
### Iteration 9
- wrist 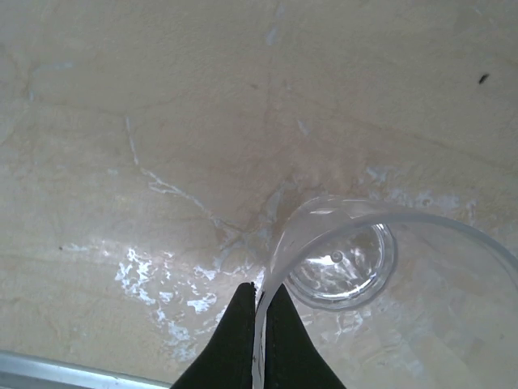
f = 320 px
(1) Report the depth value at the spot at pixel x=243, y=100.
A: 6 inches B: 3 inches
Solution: A: 6 inches

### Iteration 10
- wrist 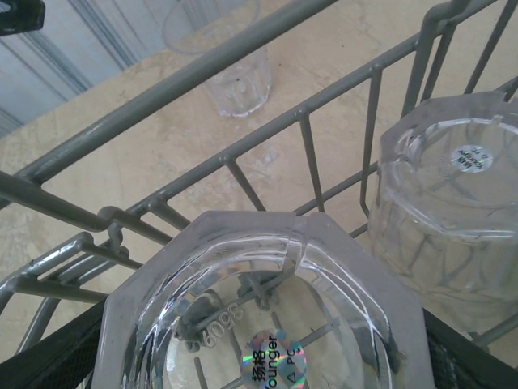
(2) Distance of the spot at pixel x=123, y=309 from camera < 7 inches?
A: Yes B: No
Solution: A: Yes
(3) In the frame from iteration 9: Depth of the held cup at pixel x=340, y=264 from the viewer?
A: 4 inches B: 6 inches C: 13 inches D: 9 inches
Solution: B: 6 inches
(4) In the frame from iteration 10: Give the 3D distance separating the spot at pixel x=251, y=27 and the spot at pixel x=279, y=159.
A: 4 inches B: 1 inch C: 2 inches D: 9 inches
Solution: D: 9 inches
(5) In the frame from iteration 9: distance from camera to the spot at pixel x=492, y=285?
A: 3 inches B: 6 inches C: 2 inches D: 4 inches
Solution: B: 6 inches
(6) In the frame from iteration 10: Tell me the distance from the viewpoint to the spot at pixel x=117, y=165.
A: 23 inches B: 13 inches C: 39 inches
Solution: B: 13 inches
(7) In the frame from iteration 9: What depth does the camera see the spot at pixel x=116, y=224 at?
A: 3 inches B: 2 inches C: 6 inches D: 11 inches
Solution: C: 6 inches
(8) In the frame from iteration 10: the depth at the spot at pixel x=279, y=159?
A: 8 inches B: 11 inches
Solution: B: 11 inches
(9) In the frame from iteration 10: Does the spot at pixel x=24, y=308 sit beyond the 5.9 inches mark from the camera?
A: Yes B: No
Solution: A: Yes
